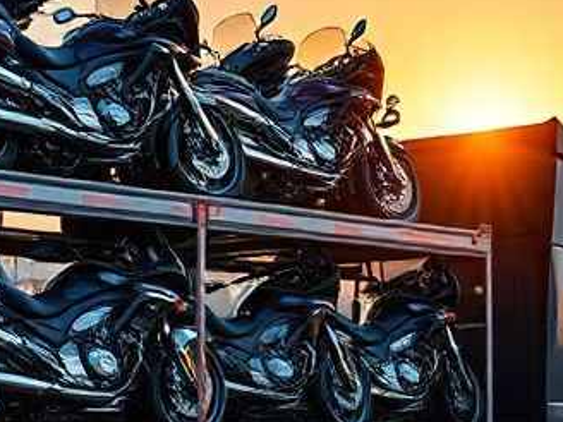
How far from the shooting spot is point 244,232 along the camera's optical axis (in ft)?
43.9

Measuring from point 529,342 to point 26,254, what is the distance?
5.12 m

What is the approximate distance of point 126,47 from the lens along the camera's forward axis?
1322 centimetres

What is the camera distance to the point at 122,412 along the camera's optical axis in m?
12.8

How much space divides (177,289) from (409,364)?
3.38 m

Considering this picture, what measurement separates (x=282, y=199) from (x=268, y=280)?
724mm

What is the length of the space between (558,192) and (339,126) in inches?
95.2

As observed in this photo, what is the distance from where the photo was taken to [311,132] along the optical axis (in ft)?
50.1

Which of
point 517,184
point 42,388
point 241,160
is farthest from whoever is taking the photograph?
point 517,184

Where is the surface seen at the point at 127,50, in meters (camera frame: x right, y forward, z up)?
(-1.10, 13.22, 1.15)

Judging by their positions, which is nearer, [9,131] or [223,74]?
[9,131]

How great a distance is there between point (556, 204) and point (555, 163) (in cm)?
37

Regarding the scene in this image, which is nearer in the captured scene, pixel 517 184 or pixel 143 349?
pixel 143 349

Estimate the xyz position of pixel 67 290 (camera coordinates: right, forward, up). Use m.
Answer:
(-1.44, 12.47, -0.54)

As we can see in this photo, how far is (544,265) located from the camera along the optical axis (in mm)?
16691

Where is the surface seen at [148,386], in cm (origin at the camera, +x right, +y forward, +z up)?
(-91, 1275, -121)

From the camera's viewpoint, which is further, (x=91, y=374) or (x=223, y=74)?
(x=223, y=74)

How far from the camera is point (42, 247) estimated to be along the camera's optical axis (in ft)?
44.9

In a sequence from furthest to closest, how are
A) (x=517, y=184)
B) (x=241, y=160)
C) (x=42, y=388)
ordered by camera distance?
1. (x=517, y=184)
2. (x=241, y=160)
3. (x=42, y=388)

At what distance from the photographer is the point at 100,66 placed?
13002mm

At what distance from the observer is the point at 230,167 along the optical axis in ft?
46.0

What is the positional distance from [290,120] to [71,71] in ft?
9.31

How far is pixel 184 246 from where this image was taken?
45.3 feet
